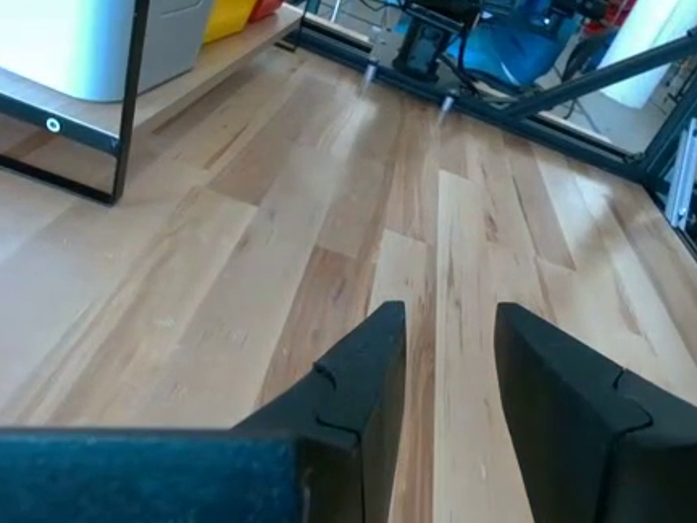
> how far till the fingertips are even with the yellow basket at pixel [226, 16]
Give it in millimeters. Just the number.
370
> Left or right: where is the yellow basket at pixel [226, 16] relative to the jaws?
left
